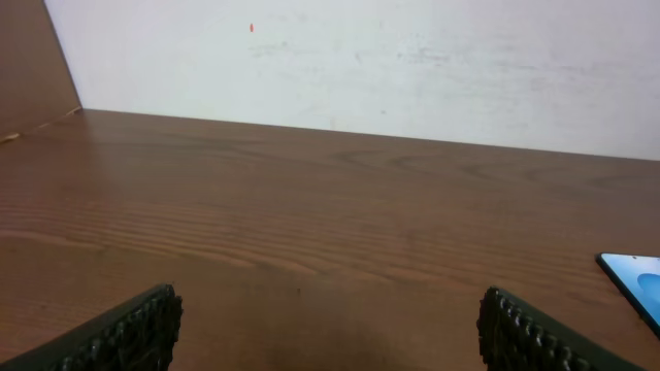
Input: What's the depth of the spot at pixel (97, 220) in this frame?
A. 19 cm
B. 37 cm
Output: B.
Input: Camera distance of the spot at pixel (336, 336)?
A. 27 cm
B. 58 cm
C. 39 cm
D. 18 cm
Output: A.
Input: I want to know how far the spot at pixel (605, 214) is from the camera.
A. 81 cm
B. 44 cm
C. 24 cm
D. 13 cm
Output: B.
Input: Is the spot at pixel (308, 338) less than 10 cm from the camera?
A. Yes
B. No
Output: B.
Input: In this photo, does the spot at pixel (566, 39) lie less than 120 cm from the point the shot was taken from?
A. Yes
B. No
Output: A.
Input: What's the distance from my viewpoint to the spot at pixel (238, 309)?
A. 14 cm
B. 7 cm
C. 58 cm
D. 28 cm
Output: D.
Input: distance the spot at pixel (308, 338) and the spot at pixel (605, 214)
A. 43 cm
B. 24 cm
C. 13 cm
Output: A.
